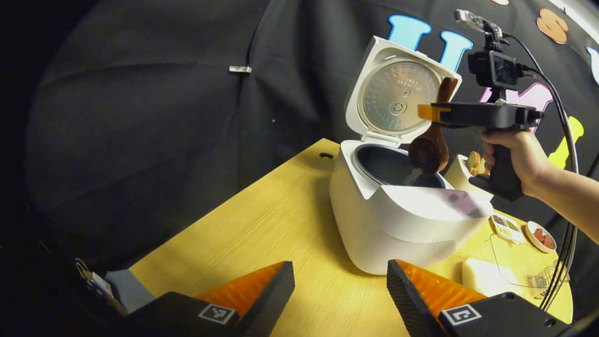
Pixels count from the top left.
Question: Could you work out the distance between the spot at column 234, row 317 and the spot at column 233, row 190? Give it in m.
Answer: 1.021 meters

Question: So which is further, the spot at column 211, row 191 or the spot at column 200, row 116?
Answer: the spot at column 211, row 191

Question: Judge whether the spot at column 235, row 180 lies more than 0.6 meters away from the camera.
Answer: yes

Question: So how far away from us is the spot at column 190, row 130 in this picture? Give it in m.
Answer: 0.730 meters

Question: closer to camera: the spot at column 202, row 72 or the spot at column 234, row 317?
Answer: the spot at column 234, row 317

Question: i need the depth for the spot at column 233, row 190
Give it in m.
Answer: 1.045 meters

Question: how far away is the spot at column 235, row 180 from the spot at column 200, row 116
Give it in m.
Answer: 0.414 meters

